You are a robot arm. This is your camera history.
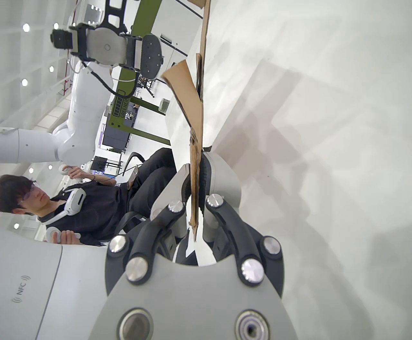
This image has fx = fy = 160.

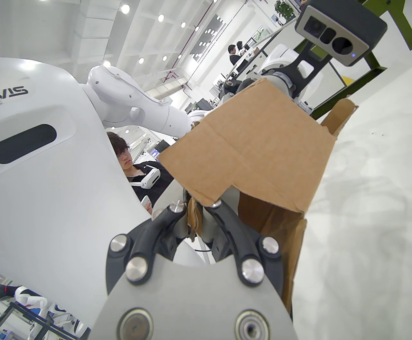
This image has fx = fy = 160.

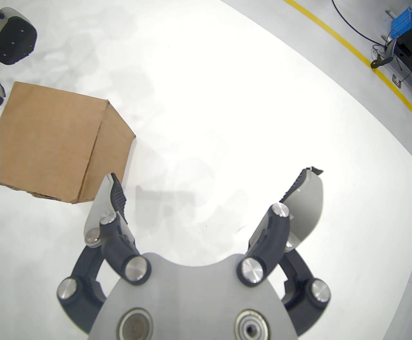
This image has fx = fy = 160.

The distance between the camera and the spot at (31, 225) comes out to 6.8 in.
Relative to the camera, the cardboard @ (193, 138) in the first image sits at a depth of 4.1 in.
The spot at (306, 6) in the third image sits 48.1 in from the camera.
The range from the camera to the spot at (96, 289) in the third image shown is 2.8 in.
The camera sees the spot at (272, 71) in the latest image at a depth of 9.3 in.
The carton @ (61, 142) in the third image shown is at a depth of 4.4 in.
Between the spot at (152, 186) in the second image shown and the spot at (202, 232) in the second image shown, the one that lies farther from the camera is the spot at (152, 186) in the second image shown.
